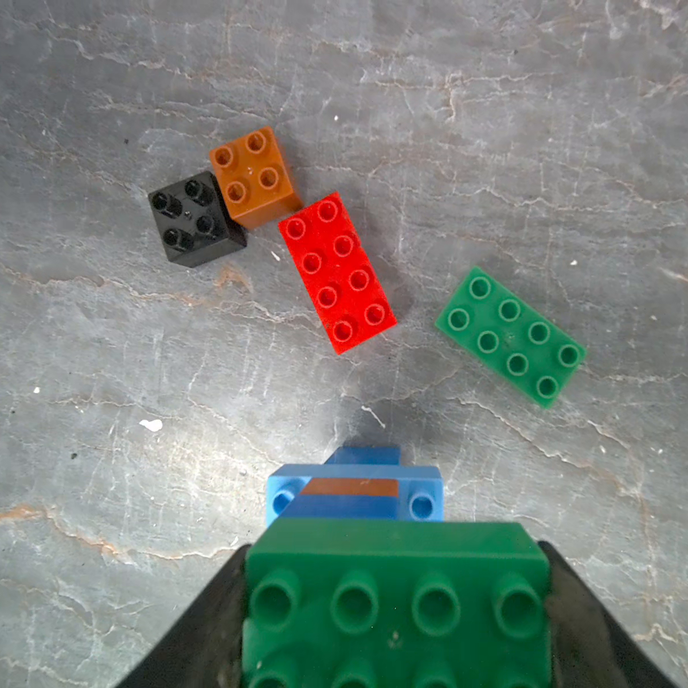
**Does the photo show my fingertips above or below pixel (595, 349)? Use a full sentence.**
The fingertips appear below pixel (595, 349) in the photo.

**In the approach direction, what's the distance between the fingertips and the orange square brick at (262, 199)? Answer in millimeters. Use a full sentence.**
The orange square brick at (262, 199) lies ahead of the gripper tips, along the gripper axis, by 123 millimeters.

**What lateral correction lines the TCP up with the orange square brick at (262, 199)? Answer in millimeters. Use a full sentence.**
To line the gripper up with the orange square brick at (262, 199), it needs to move 62 millimeters to the left.

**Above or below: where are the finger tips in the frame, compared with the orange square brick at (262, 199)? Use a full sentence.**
The finger tips appear below the orange square brick at (262, 199) in the frame.

